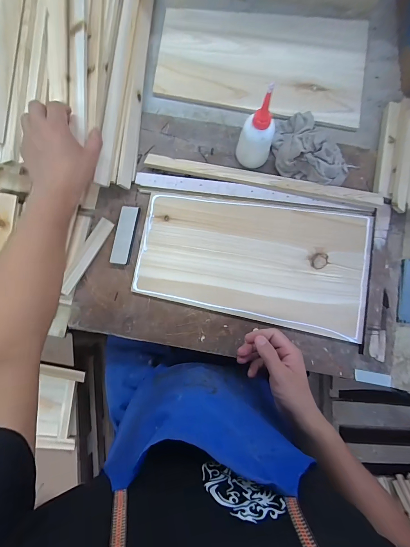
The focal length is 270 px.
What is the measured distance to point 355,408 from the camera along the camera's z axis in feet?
3.505

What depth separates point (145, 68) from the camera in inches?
21.88

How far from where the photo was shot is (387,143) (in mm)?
521

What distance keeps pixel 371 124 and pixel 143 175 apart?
472mm

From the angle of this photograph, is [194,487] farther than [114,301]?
No

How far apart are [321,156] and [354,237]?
0.538ft

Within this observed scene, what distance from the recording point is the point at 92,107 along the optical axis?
0.448 metres

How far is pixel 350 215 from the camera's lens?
20.23 inches

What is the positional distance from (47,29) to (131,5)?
0.573ft

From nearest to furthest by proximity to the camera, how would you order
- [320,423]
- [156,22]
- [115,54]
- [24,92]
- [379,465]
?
[320,423]
[24,92]
[115,54]
[156,22]
[379,465]

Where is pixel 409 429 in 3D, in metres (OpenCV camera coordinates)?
(0.824, 0.629, 1.082)

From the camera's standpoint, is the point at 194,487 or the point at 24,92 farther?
the point at 24,92

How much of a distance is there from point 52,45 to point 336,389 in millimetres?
1298

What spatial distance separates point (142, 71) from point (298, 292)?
1.766 ft

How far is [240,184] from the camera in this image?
0.518 metres

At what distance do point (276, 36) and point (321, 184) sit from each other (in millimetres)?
363

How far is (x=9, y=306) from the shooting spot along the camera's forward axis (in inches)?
12.07

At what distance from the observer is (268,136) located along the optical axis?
0.449 m

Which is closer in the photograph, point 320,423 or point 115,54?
point 320,423

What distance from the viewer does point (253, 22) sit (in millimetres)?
579

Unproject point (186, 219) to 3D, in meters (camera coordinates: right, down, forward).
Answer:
(-0.037, -0.104, 0.517)

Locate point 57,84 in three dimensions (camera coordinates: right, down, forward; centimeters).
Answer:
(-24.2, -31.0, 44.0)

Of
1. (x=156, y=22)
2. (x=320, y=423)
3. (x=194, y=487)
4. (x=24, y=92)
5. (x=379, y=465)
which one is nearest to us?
(x=194, y=487)
